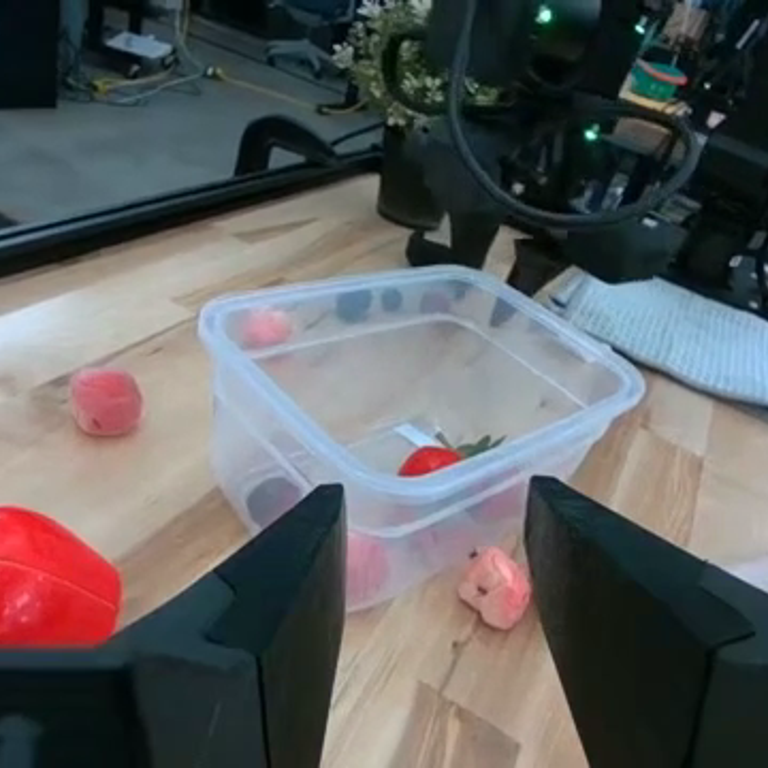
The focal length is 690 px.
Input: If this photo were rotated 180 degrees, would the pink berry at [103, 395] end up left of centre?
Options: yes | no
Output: no
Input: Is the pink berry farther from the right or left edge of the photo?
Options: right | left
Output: right
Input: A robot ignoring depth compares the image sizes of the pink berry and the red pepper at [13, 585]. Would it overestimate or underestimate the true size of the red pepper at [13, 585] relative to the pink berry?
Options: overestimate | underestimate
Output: overestimate
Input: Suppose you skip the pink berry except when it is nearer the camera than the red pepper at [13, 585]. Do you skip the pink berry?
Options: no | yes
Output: yes
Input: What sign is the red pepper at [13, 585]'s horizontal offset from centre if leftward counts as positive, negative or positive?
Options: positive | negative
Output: positive
